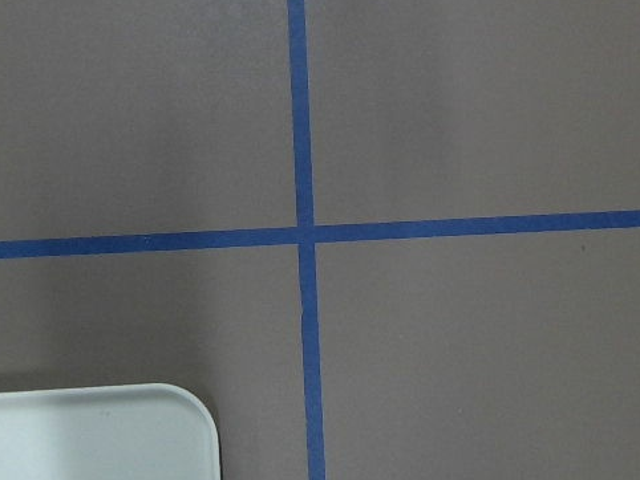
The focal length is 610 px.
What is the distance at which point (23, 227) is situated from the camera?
0.35 m

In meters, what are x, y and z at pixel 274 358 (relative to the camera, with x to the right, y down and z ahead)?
(-0.027, 0.070, 0.356)

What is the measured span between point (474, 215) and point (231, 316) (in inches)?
6.09

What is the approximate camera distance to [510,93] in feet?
1.20

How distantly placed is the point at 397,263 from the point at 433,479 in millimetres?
130

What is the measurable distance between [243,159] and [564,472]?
26.6 centimetres

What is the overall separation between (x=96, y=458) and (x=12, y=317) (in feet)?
0.31

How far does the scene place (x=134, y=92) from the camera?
35.6cm

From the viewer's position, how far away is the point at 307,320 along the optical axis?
358 mm

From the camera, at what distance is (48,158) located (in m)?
0.35

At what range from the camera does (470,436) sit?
36.1 centimetres

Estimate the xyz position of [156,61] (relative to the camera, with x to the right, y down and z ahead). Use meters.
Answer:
(-0.095, -0.104, 0.357)

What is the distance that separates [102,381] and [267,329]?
0.328 ft

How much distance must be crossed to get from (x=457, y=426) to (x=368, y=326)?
79mm

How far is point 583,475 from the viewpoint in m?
0.36

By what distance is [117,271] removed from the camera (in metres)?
0.35

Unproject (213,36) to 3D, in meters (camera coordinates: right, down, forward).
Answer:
(-0.062, -0.119, 0.359)

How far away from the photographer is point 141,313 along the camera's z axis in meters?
0.35
